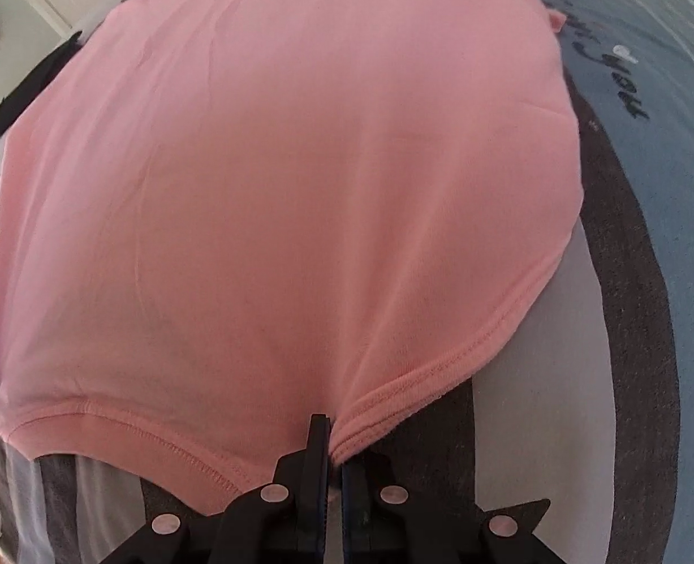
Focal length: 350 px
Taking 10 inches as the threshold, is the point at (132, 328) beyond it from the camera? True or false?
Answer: false
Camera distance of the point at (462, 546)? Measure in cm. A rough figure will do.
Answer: Maybe 6 centimetres.
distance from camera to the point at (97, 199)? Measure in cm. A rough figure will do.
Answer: 16 centimetres, roughly.
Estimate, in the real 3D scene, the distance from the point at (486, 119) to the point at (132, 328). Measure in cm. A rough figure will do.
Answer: Looks like 18 centimetres.
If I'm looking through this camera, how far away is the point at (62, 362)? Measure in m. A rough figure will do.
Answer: The point at (62, 362) sits about 0.13 metres away.
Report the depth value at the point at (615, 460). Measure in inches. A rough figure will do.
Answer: That's 3 inches.
